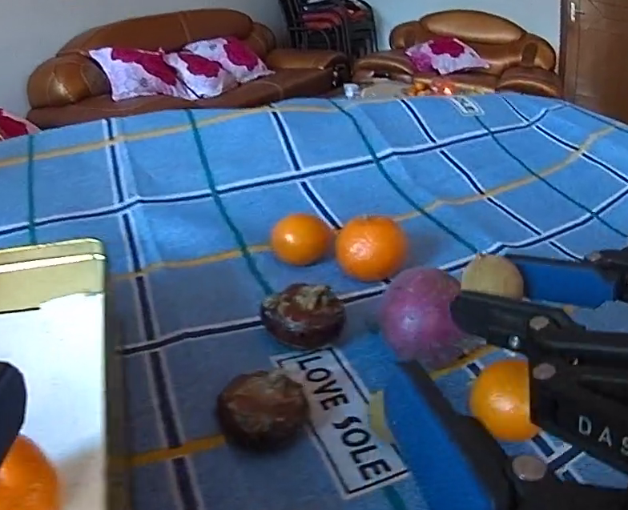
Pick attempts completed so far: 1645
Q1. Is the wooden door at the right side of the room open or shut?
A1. The wooden door looks shut.

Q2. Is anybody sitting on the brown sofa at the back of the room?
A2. No, nobody is sitting on the sofa.

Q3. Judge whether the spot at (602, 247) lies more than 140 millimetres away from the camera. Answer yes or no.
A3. yes

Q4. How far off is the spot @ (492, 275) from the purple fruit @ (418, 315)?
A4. 46 millimetres

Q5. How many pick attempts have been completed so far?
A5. 1645 pick attempts

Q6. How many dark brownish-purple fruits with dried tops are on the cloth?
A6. Two

